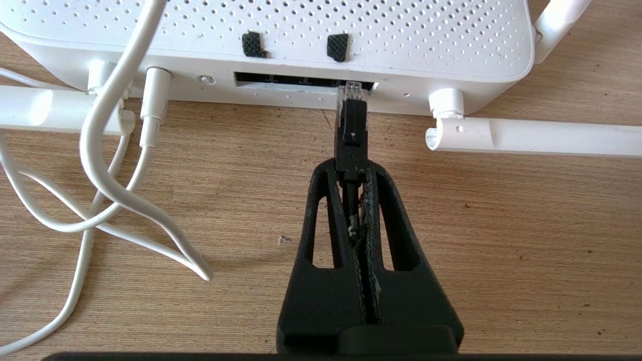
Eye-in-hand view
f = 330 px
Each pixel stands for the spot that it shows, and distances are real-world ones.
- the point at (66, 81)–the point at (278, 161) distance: 9.3 cm
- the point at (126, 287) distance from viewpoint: 12.4 cm
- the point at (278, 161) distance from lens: 14.5 cm
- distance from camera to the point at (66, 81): 13.3 cm
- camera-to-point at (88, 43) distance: 11.0 cm
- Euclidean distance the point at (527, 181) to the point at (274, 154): 12.5 cm
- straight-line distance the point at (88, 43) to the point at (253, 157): 7.0 cm
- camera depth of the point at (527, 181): 16.1 cm
